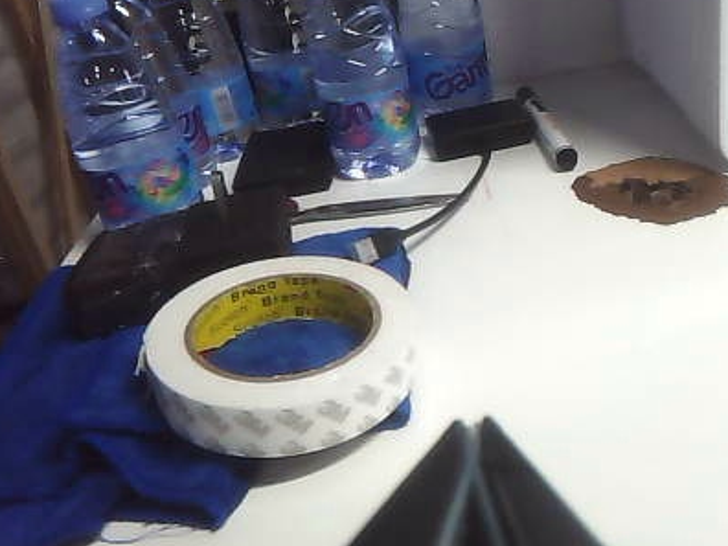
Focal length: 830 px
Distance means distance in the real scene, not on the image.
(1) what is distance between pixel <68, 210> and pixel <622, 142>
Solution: The actual distance between pixel <68, 210> and pixel <622, 142> is close to 191.6 cm.
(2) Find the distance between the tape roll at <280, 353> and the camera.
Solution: Relative to the camera, the tape roll at <280, 353> sits at a depth of 39.5 cm.
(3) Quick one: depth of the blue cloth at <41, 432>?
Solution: The blue cloth at <41, 432> lies at roughly 41.0 cm from the camera.
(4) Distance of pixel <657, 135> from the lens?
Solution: Pixel <657, 135> appears at a camera distance of 56.7 cm.
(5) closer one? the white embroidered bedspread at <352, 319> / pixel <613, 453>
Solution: I can't spot any white embroidered bedspread.
